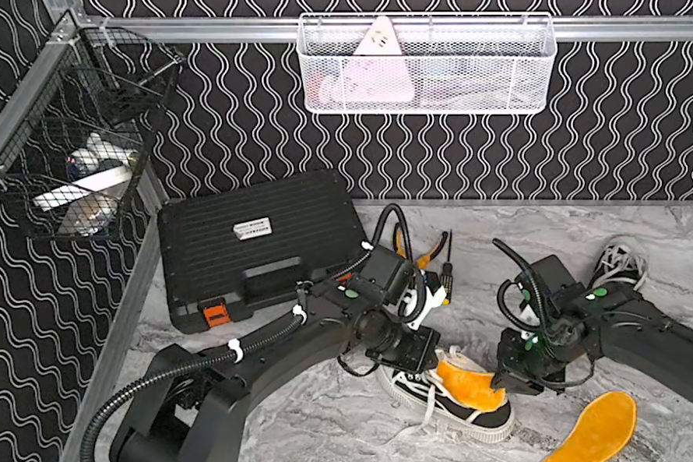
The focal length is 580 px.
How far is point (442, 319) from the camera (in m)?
1.046
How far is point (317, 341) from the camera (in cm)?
60.1
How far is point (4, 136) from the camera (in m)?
0.756
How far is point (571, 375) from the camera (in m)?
0.982
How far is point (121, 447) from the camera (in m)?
0.498
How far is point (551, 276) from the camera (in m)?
0.725
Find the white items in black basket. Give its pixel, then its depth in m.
(87, 206), 0.839 m
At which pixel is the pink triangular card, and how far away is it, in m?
(364, 81), 0.896 m
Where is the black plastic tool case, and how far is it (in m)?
(223, 254), 1.057 m
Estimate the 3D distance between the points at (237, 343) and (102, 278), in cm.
67.1
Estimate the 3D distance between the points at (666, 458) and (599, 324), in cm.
40.0
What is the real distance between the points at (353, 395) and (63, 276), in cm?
50.4
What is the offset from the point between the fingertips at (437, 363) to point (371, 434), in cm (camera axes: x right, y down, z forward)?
-10.4, 11.6, 2.8
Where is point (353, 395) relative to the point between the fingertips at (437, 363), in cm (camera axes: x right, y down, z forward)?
-13.5, 6.5, 7.3
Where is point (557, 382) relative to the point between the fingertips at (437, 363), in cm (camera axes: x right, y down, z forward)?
16.1, 1.1, -8.4
